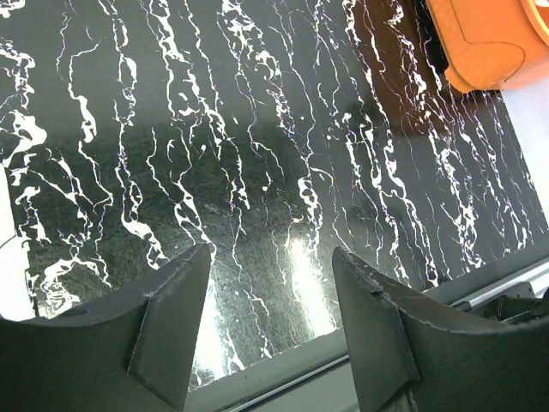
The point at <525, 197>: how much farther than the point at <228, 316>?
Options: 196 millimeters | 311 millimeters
311 millimeters
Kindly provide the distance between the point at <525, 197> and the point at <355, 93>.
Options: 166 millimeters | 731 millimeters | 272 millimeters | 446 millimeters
446 millimeters
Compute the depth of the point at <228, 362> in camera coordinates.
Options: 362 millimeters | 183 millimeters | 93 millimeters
362 millimeters
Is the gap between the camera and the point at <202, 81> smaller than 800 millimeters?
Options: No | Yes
Yes
